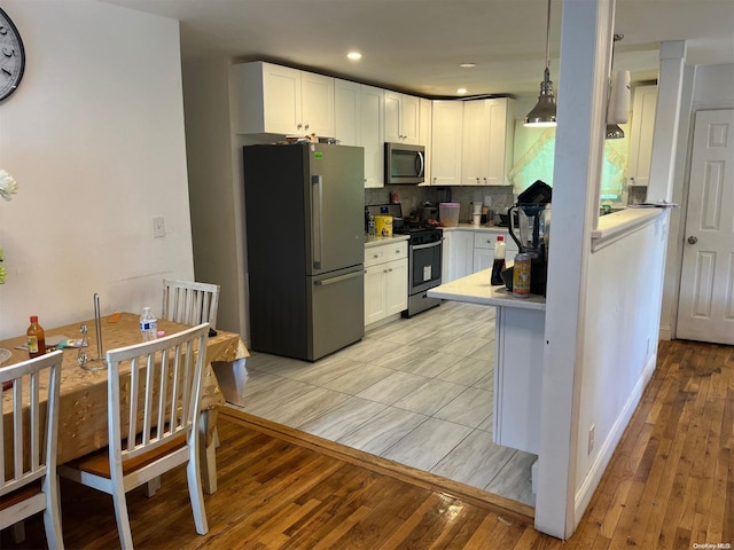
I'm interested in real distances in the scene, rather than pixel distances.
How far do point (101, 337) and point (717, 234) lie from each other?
4.72 metres

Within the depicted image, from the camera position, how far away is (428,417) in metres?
3.29

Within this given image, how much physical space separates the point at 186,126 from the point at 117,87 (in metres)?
1.55

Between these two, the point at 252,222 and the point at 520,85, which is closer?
the point at 252,222

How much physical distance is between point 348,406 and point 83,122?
2.20 m

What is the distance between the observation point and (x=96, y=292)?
288 cm

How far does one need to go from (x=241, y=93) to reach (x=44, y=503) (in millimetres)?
3154

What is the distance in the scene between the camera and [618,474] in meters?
2.65

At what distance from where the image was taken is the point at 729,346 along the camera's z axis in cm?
465

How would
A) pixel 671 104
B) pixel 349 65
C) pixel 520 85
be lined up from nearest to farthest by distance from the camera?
pixel 671 104 < pixel 349 65 < pixel 520 85

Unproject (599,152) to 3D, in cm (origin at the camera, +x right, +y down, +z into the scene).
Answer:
(87, -46, 201)

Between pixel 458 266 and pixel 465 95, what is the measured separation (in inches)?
76.0

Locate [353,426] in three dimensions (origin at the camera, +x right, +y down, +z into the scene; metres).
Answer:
(-0.08, 0.89, 3.15)

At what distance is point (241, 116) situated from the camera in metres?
4.14

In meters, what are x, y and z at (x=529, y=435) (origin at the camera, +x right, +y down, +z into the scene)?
(0.75, 0.74, 2.48)

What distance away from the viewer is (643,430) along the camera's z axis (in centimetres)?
312

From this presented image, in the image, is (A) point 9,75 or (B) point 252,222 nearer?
(A) point 9,75

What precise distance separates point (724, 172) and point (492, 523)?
3805 mm

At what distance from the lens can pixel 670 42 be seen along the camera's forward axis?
3.61 m

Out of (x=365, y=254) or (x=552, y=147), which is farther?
(x=552, y=147)

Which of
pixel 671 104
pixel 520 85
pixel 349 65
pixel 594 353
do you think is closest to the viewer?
pixel 594 353

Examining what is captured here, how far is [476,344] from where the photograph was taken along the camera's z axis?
186 inches

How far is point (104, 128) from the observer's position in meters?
2.88
